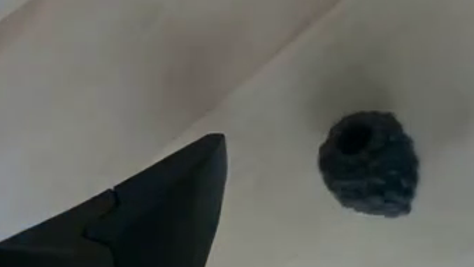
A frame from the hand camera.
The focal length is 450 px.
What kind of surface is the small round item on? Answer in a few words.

On a pale, plain surface

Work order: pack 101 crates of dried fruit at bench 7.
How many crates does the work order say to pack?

The work order says to pack 101 crates.

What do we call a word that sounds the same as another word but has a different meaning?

A word that sounds like another but means something different is called a homophone.

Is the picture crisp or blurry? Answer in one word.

Blurry

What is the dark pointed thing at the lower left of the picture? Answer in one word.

Gripper

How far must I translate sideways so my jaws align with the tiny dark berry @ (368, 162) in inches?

right 0.2 in

